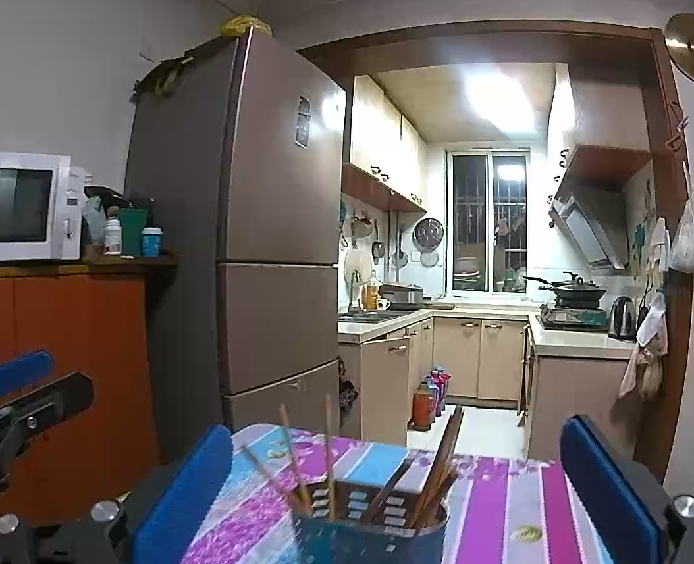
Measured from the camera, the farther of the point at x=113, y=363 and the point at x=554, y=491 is the point at x=113, y=363.
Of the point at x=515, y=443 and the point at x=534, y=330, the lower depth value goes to the point at x=534, y=330.
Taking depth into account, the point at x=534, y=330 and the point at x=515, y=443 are 2.9 feet apart.
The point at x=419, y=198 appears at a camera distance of 10.9 feet.
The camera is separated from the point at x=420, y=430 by 8.6 feet.
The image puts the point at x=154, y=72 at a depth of 3.9 feet.
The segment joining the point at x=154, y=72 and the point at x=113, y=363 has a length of 3.3 feet.
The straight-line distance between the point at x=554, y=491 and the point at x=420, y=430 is 7.3 feet.
